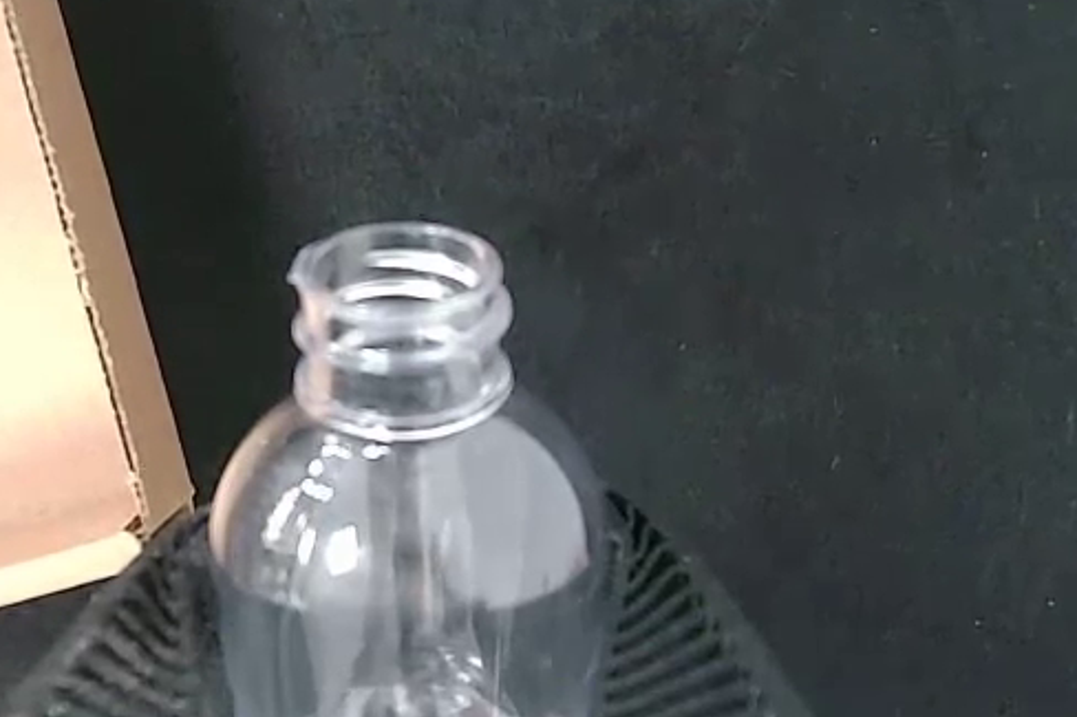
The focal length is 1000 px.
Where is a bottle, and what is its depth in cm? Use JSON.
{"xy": [407, 530], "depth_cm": 11.0}
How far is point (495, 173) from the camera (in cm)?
21.7
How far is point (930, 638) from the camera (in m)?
0.230
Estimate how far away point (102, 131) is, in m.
0.211
